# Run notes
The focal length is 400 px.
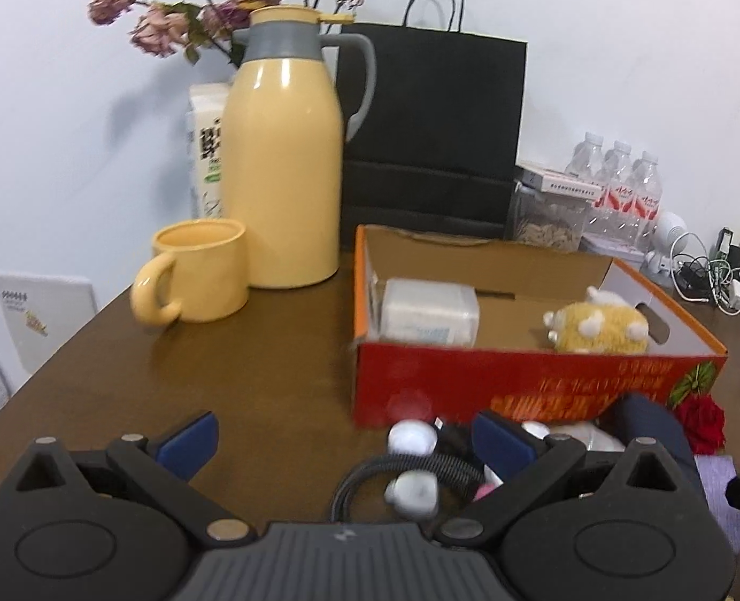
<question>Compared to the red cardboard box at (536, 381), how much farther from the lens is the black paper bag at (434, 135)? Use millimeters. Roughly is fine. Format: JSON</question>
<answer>{"result_mm": 259}</answer>
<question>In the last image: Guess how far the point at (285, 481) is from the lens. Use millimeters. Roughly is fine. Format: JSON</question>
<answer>{"result_mm": 209}</answer>
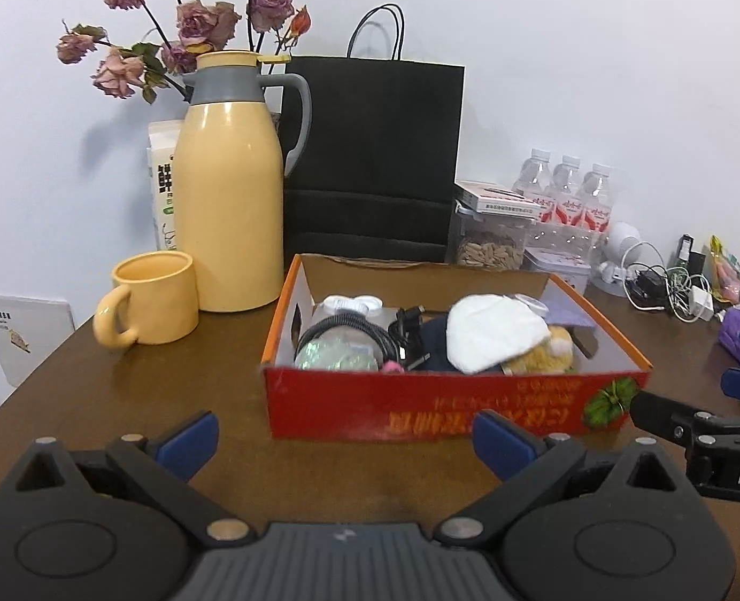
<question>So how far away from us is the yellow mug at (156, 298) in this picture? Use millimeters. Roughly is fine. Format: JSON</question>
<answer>{"result_mm": 363}</answer>
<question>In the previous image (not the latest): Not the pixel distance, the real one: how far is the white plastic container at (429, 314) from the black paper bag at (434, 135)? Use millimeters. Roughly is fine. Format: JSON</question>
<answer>{"result_mm": 284}</answer>
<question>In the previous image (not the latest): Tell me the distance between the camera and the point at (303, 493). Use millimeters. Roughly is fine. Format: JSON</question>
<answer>{"result_mm": 203}</answer>
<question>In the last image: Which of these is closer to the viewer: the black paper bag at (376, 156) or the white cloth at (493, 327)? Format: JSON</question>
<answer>{"result": "white cloth"}</answer>
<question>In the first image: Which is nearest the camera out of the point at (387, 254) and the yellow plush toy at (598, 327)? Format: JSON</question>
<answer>{"result": "yellow plush toy at (598, 327)"}</answer>
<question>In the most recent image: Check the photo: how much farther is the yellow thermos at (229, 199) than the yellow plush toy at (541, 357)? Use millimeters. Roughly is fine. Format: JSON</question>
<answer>{"result_mm": 59}</answer>
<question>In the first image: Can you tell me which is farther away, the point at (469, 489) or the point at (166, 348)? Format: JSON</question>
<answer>{"result": "point at (166, 348)"}</answer>
